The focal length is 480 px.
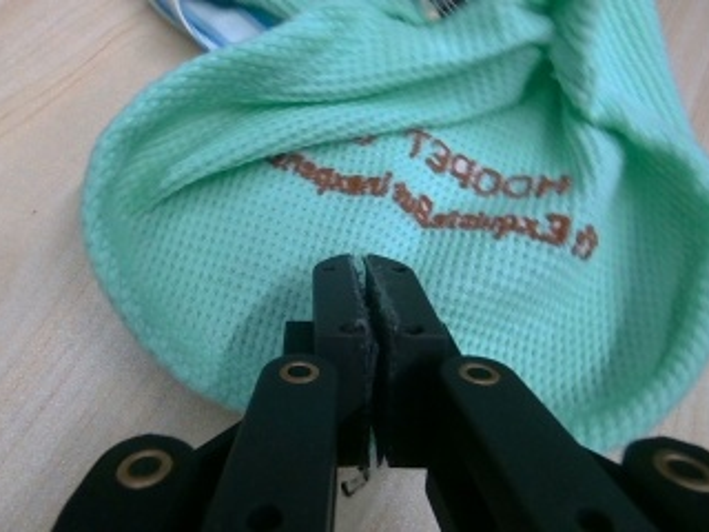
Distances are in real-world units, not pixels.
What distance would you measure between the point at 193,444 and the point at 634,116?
126mm

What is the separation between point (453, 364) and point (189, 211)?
0.06 metres

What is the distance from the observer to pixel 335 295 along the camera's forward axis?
0.08m

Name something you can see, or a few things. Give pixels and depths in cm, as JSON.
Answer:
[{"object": "mint green cloth", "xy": [468, 123], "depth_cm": 11.8}]

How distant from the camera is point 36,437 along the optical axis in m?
0.10

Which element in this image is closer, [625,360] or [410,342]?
[410,342]

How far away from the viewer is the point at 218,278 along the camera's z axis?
0.302 feet

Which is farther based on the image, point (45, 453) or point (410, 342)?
point (45, 453)

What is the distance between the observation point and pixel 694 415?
12.0 cm

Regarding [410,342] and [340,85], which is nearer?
[410,342]

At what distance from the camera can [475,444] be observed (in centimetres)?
5.9

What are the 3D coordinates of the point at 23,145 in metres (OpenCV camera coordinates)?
(-0.084, -0.031, 0.115)

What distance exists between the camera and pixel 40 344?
101mm

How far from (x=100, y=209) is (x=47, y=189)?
0.04m

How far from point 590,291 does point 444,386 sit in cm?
5.7

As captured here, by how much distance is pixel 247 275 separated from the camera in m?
0.09

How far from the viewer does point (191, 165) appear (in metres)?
0.10

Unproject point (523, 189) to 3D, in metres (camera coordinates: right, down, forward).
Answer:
(0.038, -0.017, 0.110)
